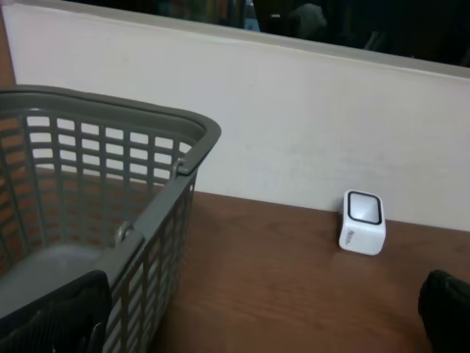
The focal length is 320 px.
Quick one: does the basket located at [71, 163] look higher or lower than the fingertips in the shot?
Higher
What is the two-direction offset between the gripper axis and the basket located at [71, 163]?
Left: 26.8 cm, down: 10.9 cm
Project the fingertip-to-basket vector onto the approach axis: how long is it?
34.1 cm
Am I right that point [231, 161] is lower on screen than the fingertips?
No
